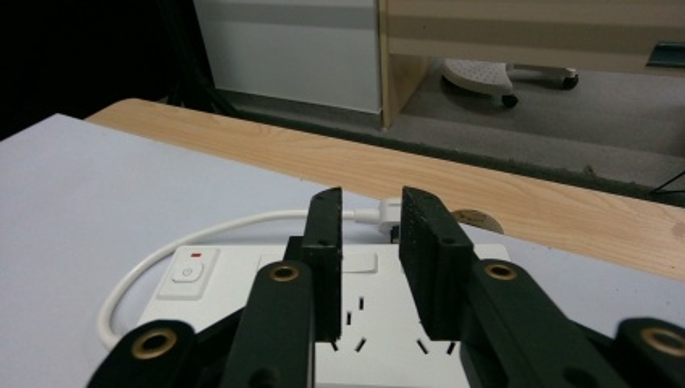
Relative to the camera, pixel (428, 212) sits at a depth of 0.09 meters.
The vector from pixel (487, 133) to pixel (167, 101) has a length of 1.30 meters.
In camera coordinates, pixel (167, 101) has a depth of 1.38 meters.
The z-distance from the camera to pixel (479, 134) is 1.46 meters.
